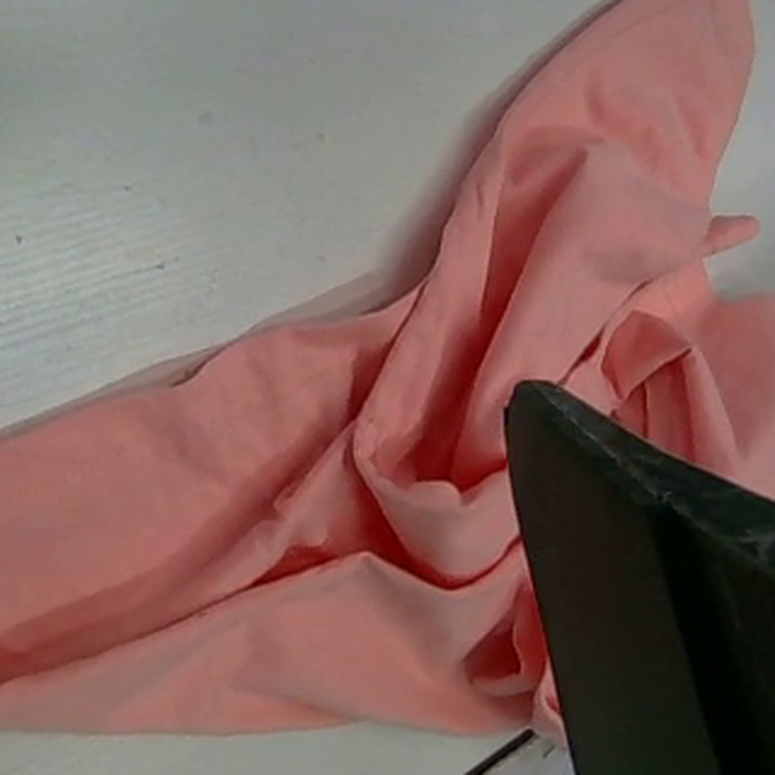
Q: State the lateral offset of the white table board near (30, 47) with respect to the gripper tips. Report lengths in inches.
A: 2.2 in left
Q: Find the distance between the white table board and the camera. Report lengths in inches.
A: 9.3 in
